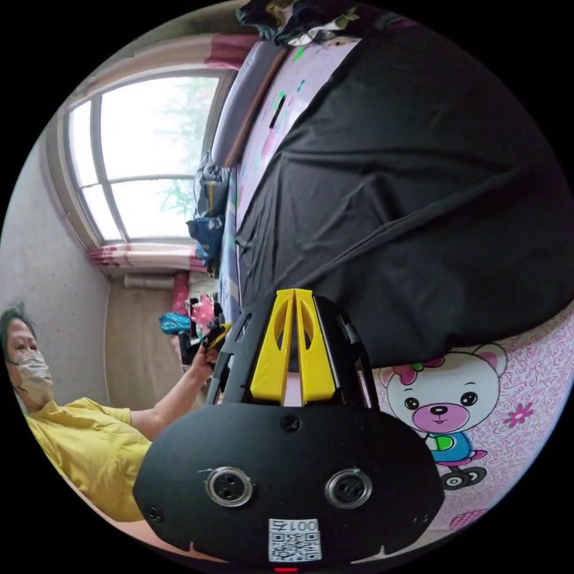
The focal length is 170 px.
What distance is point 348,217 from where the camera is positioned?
6.96 inches

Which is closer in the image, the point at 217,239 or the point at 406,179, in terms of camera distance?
the point at 406,179

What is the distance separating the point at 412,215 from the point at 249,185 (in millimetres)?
717

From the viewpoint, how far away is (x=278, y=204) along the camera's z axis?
0.348m

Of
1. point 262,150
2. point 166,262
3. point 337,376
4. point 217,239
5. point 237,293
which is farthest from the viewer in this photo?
point 166,262

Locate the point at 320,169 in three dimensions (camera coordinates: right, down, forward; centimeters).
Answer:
(4.7, -18.6, 21.3)

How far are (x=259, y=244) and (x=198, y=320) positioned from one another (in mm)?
1316

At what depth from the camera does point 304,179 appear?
25.5 centimetres

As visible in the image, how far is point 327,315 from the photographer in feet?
0.310

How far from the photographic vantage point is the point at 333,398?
5.9 centimetres

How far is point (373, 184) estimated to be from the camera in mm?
138

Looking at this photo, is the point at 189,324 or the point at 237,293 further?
the point at 189,324

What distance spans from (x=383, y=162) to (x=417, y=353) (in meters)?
0.176

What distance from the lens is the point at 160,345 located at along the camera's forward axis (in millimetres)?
2196

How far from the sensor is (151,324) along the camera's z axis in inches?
88.96

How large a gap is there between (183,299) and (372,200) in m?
2.790

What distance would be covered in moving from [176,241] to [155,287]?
1.010 m

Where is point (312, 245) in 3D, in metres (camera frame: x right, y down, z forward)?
(0.033, -0.069, 0.241)

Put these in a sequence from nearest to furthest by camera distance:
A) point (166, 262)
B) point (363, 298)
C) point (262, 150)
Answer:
point (363, 298), point (262, 150), point (166, 262)

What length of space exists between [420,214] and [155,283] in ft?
11.003

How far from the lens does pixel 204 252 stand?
1.213 m

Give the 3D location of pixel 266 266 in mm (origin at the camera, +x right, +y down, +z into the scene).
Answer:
(-57, -63, 412)

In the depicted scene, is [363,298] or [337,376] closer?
[337,376]
